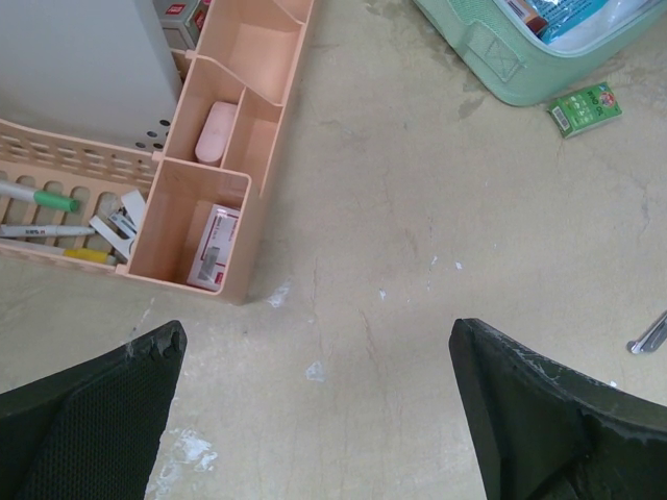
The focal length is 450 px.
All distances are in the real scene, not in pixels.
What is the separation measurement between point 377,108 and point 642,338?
0.310m

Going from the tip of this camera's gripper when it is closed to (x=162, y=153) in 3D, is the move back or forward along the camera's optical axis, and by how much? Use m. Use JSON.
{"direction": "forward", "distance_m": 0.155}

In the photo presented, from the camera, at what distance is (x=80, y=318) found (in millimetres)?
368

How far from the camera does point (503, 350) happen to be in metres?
0.117

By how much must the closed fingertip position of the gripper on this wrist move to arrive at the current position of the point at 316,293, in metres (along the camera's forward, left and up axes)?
(0.230, 0.012, -0.010)

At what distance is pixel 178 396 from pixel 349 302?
156 mm

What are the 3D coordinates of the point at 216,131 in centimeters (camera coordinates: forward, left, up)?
(34.9, 9.0, 9.1)

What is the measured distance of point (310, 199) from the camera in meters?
0.394

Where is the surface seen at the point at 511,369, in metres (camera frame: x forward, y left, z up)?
(0.109, -0.044, -0.030)

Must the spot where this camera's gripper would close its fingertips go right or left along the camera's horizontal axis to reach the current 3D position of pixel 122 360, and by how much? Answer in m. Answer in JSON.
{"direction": "left", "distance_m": 0.049}

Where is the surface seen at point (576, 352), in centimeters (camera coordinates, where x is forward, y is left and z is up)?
(37.3, -20.9, -8.8)

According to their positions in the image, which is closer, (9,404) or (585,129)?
(9,404)

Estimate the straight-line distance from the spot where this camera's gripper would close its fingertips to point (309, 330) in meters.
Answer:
0.227

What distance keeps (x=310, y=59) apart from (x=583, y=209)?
28.8cm

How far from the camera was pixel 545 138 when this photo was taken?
41.3cm

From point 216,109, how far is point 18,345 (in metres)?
0.245

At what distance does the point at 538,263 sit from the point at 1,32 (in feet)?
1.394

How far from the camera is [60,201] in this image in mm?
373

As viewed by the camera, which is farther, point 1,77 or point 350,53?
point 350,53

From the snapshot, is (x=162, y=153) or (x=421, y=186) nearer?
(x=162, y=153)

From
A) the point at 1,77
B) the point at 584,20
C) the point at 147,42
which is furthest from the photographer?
the point at 584,20

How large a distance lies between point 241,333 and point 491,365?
0.276 m

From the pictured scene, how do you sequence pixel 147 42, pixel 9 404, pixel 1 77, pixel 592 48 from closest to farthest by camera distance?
pixel 9 404 < pixel 147 42 < pixel 1 77 < pixel 592 48

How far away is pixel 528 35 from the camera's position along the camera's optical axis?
0.342 metres

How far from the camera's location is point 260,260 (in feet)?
1.252

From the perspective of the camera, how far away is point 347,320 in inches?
14.72

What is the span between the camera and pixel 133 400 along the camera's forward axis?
0.374ft
